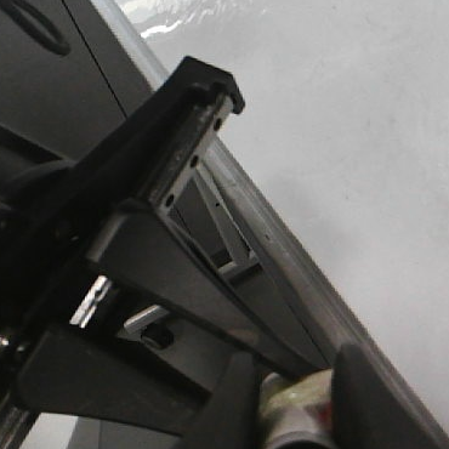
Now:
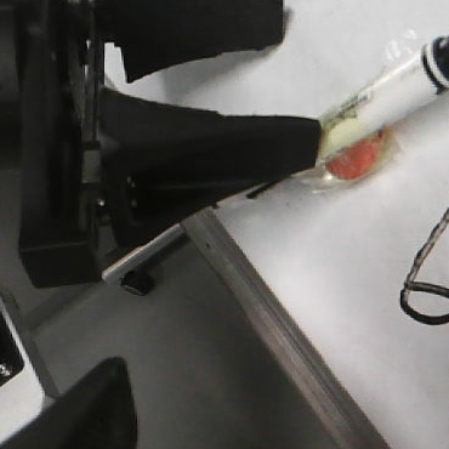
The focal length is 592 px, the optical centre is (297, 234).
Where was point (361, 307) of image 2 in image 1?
[405, 284]
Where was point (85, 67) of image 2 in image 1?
moved
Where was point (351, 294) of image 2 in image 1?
[397, 273]
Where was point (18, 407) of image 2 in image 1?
hidden
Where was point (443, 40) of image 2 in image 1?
moved
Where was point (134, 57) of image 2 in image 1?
moved
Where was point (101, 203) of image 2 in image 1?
moved
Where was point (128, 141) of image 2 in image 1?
moved
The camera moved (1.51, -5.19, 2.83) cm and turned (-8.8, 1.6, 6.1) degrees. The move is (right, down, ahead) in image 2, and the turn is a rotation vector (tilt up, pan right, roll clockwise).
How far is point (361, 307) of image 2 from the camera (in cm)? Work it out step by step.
Match in image 1: (405, 284)
Lens distortion: small
With the camera's turn undone = (405, 284) rotated by (8.8, -1.6, -6.1) degrees = (388, 182)
Shift in y = 182 - 307 = -125 px
Pixels from centre = 182 - 234 = -52 px
Depth = (focal length × move down - pixels from centre × move ahead) / shift = (592 × (-5.19) - (-52) × 2.83) / (-125) = (-3072.48 - (-147.16)) / (-125) = -2925.32 / (-125) = 23.4 cm
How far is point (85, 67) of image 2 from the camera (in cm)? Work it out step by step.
Match in image 1: it moved, so can't triangulate
Estimated depth ≈ 19.8 cm
